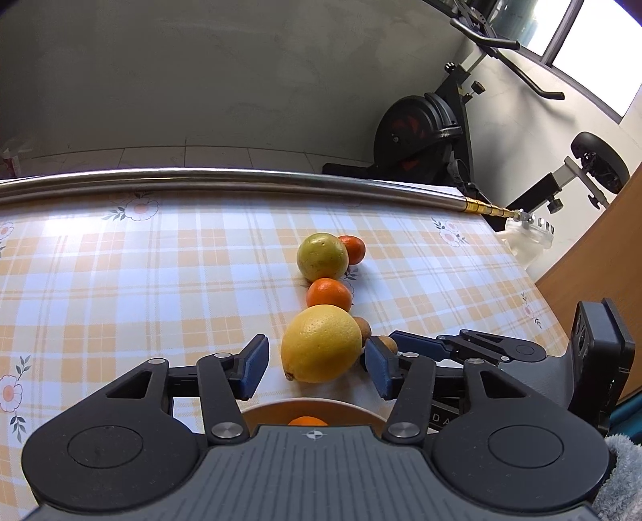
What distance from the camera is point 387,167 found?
128.8cm

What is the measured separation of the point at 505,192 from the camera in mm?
1052

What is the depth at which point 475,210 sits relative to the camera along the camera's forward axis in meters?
0.520

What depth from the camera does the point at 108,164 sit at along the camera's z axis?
98.7cm

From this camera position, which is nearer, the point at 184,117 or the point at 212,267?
the point at 212,267

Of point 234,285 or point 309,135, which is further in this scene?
point 309,135

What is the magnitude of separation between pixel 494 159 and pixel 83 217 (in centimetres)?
139.7

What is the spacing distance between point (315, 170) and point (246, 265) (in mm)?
1198

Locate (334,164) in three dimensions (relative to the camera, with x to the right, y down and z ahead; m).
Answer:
(0.086, -0.507, 1.362)

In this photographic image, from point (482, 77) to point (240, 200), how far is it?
1.382 m

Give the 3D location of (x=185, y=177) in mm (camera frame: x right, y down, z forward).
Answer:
(-147, -106, 304)

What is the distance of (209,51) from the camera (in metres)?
0.895

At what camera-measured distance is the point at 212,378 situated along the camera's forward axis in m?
0.086

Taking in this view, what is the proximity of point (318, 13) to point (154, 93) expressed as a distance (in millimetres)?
748

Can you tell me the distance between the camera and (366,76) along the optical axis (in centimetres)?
117.4

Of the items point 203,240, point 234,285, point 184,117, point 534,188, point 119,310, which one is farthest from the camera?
point 184,117

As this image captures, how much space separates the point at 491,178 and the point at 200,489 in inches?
54.98

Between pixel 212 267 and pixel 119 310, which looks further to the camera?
pixel 212 267

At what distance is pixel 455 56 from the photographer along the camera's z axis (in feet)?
3.722

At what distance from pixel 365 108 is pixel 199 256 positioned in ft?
4.458

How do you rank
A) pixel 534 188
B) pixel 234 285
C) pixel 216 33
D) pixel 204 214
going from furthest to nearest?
pixel 216 33, pixel 534 188, pixel 204 214, pixel 234 285

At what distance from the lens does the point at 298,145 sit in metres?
1.399

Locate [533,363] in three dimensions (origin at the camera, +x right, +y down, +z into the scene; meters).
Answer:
(0.171, 0.073, 0.183)
